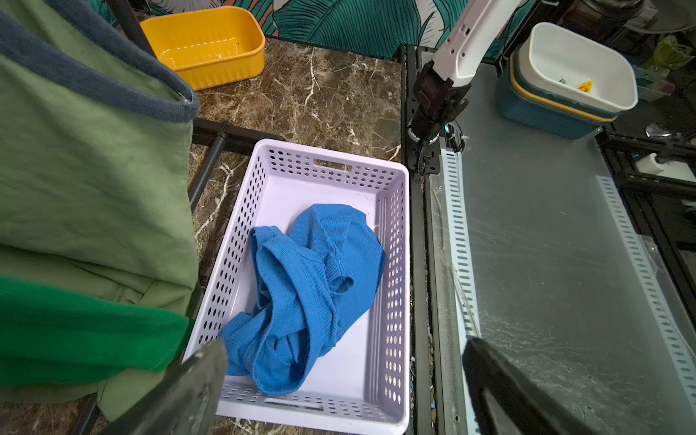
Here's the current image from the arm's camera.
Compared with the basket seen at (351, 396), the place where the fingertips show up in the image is higher.
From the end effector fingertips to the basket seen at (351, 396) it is 30.7 cm.
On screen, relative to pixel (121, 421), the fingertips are higher.
